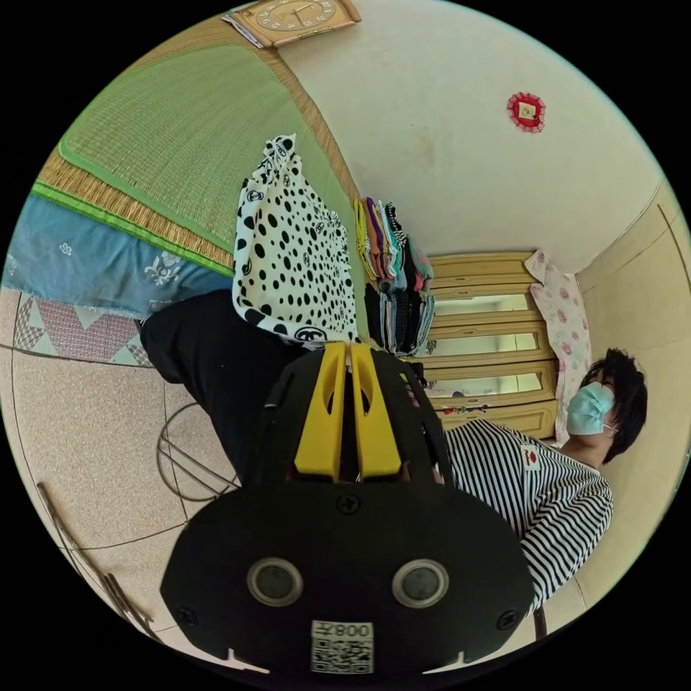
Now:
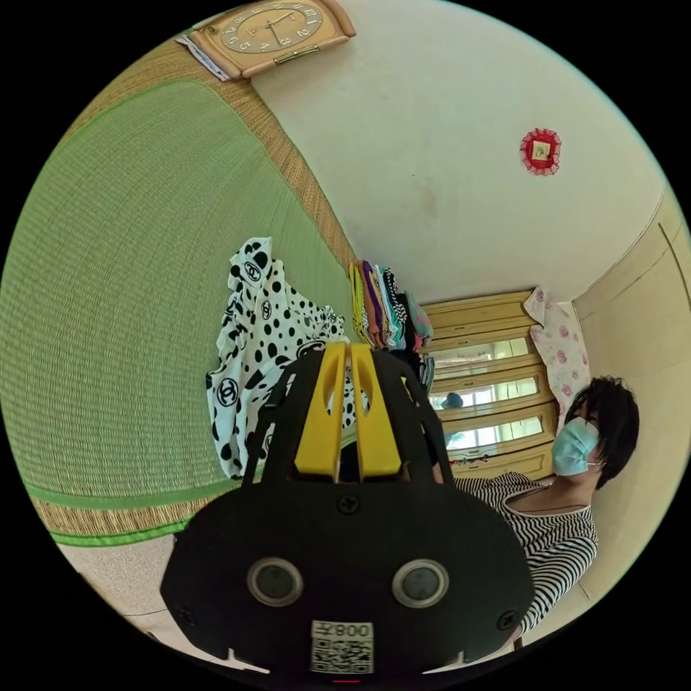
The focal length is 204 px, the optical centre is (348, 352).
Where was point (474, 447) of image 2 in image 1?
[473, 396]
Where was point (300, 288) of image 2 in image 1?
[312, 184]
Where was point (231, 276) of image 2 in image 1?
[267, 148]
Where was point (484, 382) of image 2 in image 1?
[484, 332]
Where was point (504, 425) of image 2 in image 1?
[503, 377]
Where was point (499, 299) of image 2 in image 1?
[500, 256]
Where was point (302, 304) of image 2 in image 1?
[312, 195]
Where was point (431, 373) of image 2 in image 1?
[431, 310]
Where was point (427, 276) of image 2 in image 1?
[429, 225]
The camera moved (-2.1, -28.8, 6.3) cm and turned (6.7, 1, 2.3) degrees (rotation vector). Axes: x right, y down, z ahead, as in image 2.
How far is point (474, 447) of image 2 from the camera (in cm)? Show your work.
Same point in image 1: (473, 396)
Lens distortion: too large to triangulate
Estimated depth ≈ 139.2 cm
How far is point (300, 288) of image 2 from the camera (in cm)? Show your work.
Same point in image 1: (312, 184)
Lens distortion: too large to triangulate
Estimated depth ≈ 49.8 cm
